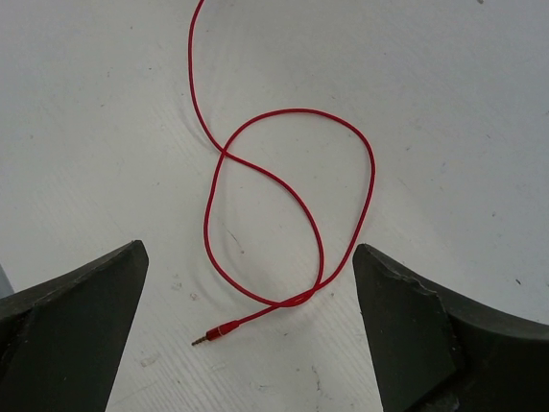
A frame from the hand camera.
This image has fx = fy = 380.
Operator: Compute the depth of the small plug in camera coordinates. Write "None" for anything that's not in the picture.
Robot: I'd estimate 25.8 cm.
